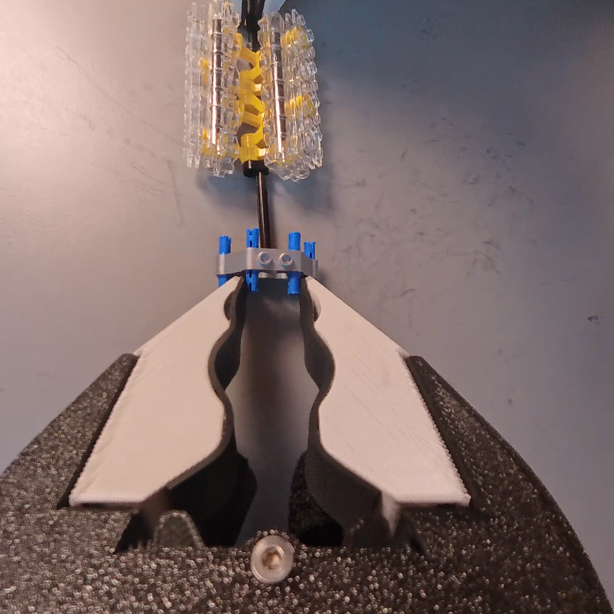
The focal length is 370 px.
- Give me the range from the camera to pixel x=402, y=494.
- Around 2.5 inches.
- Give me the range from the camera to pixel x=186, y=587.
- Around 1.8 inches.
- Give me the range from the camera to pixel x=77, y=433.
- Around 2.8 inches.
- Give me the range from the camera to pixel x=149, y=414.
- Around 3.0 inches.
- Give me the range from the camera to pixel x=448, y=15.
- Around 8.7 inches.
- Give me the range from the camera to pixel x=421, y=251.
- Around 7.4 inches.
